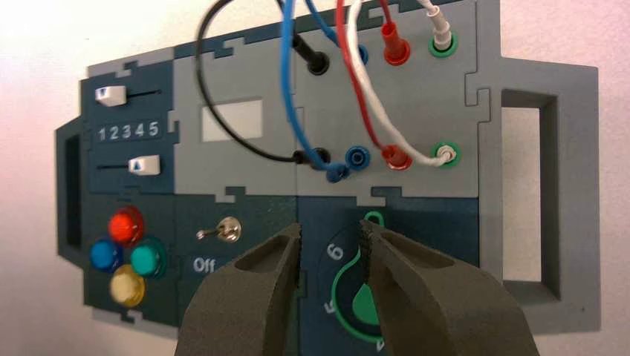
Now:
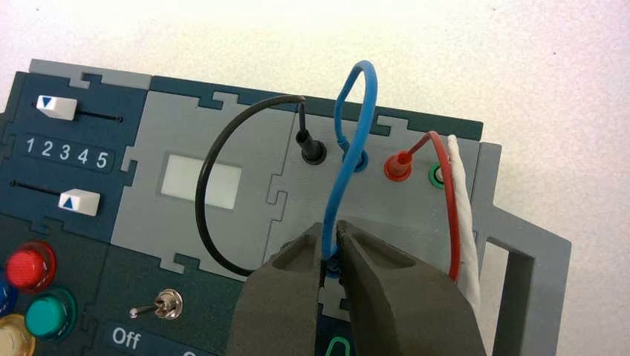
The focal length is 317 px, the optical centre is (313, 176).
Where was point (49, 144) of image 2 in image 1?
[115, 128]
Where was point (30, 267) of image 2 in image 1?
[125, 227]
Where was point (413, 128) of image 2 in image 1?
[405, 9]
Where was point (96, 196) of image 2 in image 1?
[156, 157]
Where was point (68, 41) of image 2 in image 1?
[114, 56]
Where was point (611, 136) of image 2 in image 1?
out of view
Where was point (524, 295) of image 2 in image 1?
[555, 137]
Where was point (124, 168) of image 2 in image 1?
[171, 130]
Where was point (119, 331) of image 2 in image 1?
[198, 261]
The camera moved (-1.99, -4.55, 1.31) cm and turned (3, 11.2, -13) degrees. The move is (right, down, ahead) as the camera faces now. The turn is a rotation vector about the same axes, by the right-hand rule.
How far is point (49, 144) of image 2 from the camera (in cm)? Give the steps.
Same point in image 1: (115, 128)
Lens distortion: small
With the camera's turn undone = (115, 128) rotated by (-3, -11.2, 13) degrees = (37, 82)
Shift in y = 82 - 144 = -62 px
Pixels from centre = 82 - 176 = -94 px
Depth = (focal length · move down - pixels from centre · move ahead) / shift = (317 · (-4.55) - (-94) · 1.31) / (-62) = (-1442.35 - (-123.14)) / (-62) = -1319.21 / (-62) = 21.3 cm
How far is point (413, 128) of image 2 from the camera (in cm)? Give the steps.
Same point in image 1: (405, 9)
Lens distortion: small
With the camera's turn undone = (405, 9) rotated by (-3, -11.2, 13) degrees = (370, 53)
Shift in y = 53 - 128 = -75 px
Pixels from centre = 53 - 176 = -123 px
Depth = (focal length · move down - pixels from centre · move ahead) / shift = (317 · (-4.55) - (-123) · 1.31) / (-75) = (-1442.35 - (-161.13)) / (-75) = -1281.22 / (-75) = 17.1 cm
